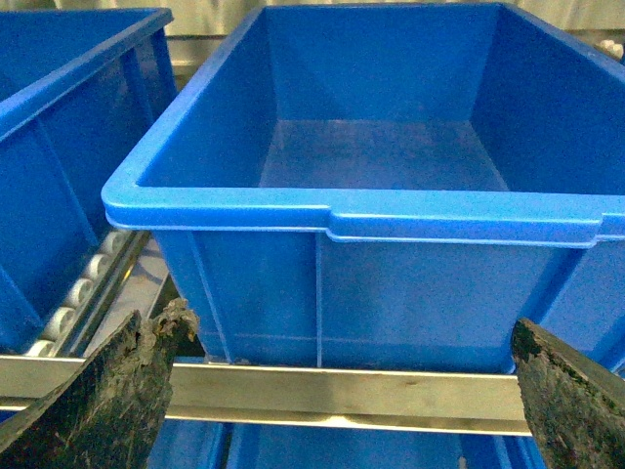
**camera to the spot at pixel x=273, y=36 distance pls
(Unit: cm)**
56.7 cm

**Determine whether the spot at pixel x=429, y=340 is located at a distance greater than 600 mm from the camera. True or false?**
False

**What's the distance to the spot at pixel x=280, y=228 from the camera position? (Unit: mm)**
182 mm

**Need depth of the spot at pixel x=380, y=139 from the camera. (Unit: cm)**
58.9 cm

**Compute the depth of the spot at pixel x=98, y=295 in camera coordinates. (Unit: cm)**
37.0 cm

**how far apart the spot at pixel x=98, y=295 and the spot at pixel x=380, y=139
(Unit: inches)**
17.0 in

